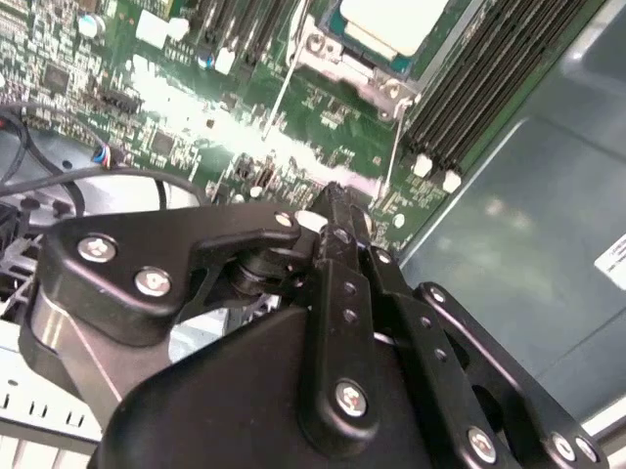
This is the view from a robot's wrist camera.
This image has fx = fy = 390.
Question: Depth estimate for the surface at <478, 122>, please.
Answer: Roughly 0.212 m

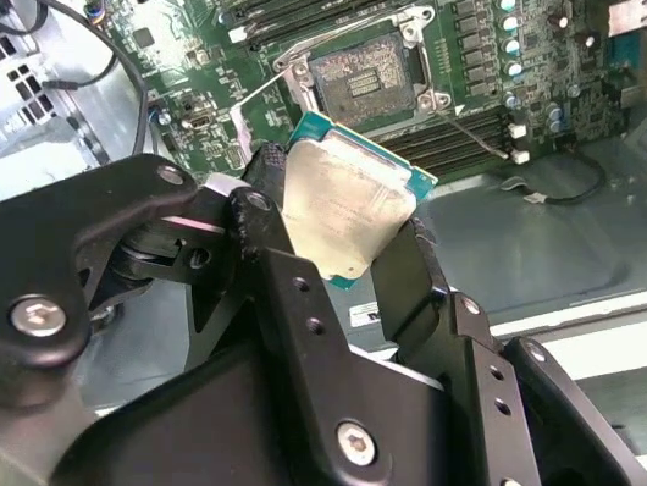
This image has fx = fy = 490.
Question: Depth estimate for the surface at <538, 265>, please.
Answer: Roughly 0.272 m

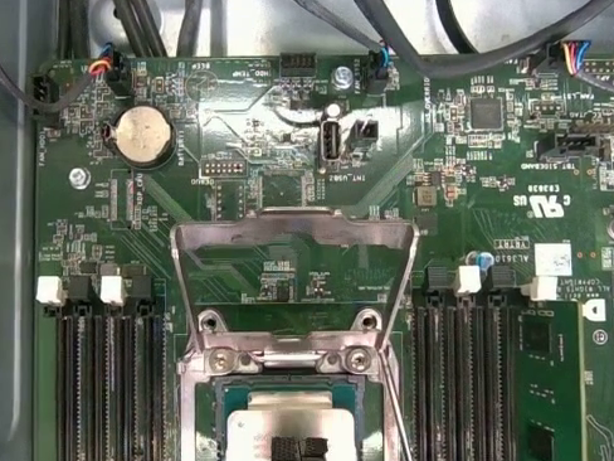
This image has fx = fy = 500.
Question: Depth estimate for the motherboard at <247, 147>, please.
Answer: Roughly 0.180 m

